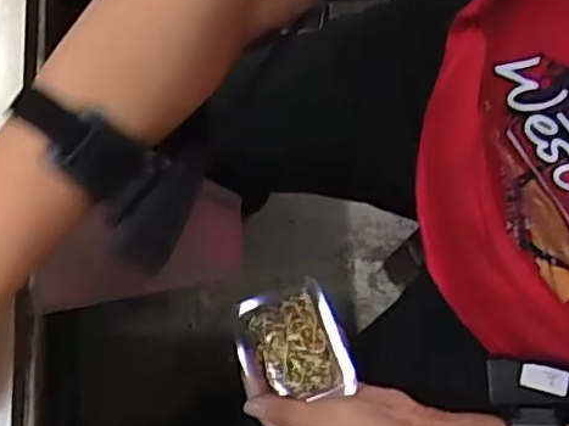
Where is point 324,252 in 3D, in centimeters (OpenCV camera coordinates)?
(6.5, 6.4, 118.0)

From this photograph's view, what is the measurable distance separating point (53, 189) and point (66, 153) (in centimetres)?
1.8

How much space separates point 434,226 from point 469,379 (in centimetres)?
18.8

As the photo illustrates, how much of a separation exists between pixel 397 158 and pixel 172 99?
10.45 inches

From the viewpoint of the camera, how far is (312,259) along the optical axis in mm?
1181

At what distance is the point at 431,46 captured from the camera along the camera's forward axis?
51.0 centimetres

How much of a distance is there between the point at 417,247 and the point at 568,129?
0.67 meters

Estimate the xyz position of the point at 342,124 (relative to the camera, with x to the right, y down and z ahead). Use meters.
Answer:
(0.044, -0.066, 0.549)

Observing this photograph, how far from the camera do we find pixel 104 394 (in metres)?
1.05

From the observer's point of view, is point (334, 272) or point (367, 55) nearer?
point (367, 55)

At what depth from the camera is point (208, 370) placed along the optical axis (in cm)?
109.9

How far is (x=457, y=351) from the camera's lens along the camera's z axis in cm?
68.1

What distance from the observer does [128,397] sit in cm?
106.0

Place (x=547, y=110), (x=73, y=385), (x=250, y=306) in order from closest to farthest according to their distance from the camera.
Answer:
(x=547, y=110) < (x=250, y=306) < (x=73, y=385)

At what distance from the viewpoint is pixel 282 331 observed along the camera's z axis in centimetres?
55.5

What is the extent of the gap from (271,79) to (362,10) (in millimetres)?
78

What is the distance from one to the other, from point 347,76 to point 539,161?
190 millimetres

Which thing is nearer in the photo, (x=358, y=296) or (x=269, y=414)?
(x=269, y=414)

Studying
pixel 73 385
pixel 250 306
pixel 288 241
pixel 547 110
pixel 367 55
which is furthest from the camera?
pixel 288 241

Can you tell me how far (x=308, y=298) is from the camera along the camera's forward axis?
21.86 inches

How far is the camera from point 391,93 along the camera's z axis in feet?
1.75

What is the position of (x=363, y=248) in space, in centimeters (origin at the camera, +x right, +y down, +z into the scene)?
(13.0, 5.9, 119.8)

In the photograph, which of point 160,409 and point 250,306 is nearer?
point 250,306
